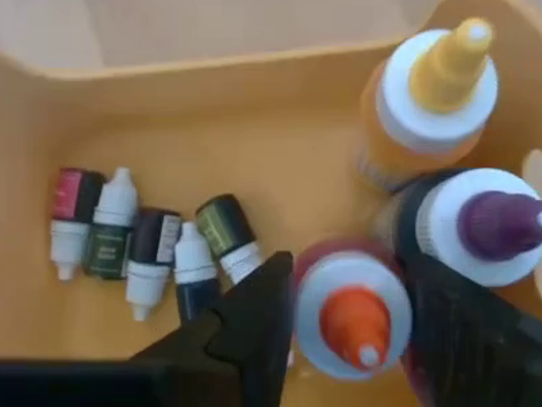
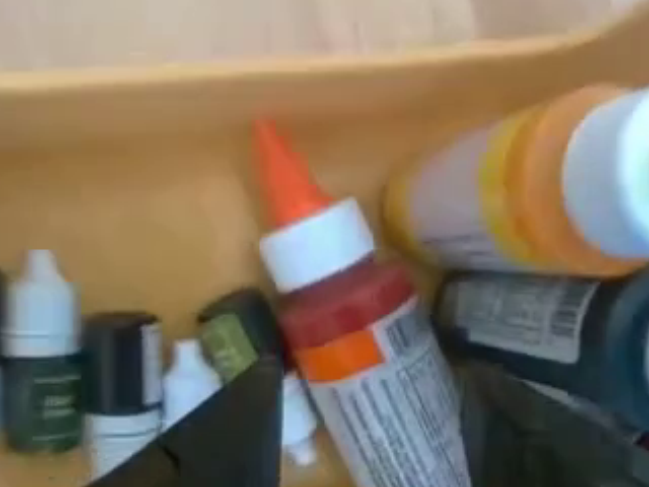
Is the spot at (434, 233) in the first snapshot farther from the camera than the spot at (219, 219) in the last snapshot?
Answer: No.
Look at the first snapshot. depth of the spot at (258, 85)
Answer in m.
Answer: Approximately 0.167 m.
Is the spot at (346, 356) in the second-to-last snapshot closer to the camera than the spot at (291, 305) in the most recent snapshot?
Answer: Yes.
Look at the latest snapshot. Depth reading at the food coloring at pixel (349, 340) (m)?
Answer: Approximately 0.149 m.
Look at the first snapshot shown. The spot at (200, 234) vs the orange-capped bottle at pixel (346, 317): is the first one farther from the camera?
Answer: Yes.
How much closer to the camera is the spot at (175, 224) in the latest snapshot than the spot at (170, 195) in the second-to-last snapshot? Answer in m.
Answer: 0.028 m.
